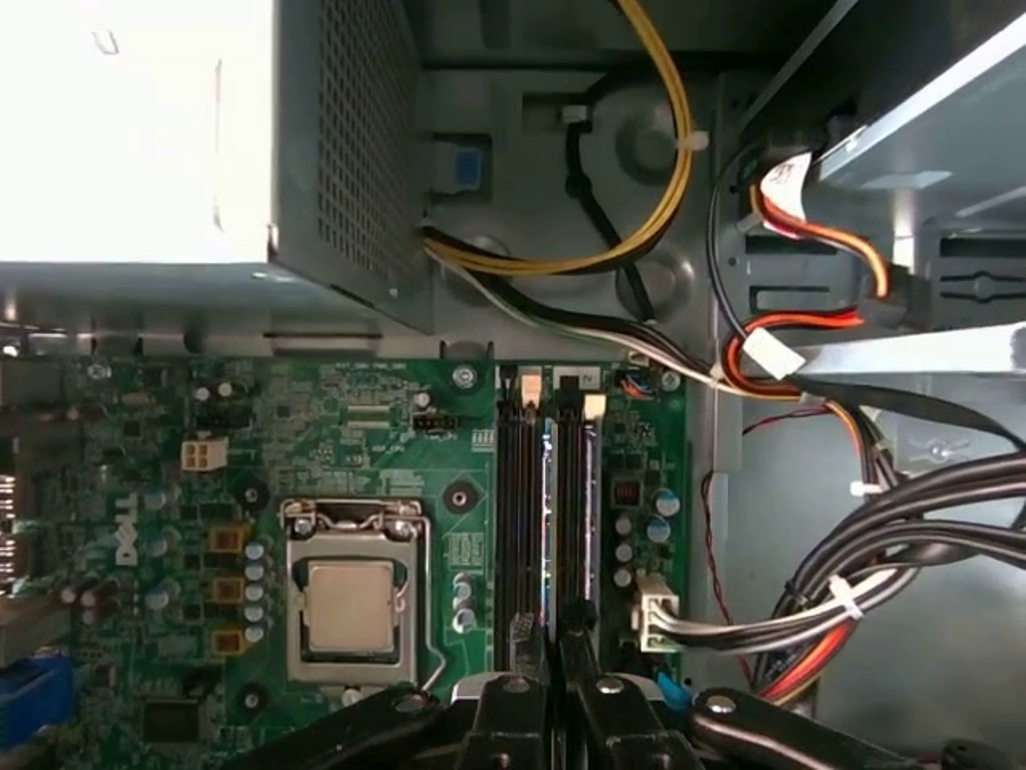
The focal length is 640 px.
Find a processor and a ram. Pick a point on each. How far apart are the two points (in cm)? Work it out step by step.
Processor: pixel (350, 607), depth ~ 22.2 cm
Ram: pixel (593, 514), depth ~ 20.4 cm
Offset in the image plane ~ 9.0 cm
Depth offset = 22.2 - 20.4 = 1.8 cm
Straight-line distance = sqrt(offset in the image plane**2 + depth offset**2) = sqrt(9.0**2 + 1.8**2) = 9.2 cm
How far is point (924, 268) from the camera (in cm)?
22.7
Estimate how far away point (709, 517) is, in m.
0.229
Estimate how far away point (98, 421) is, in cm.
22.8
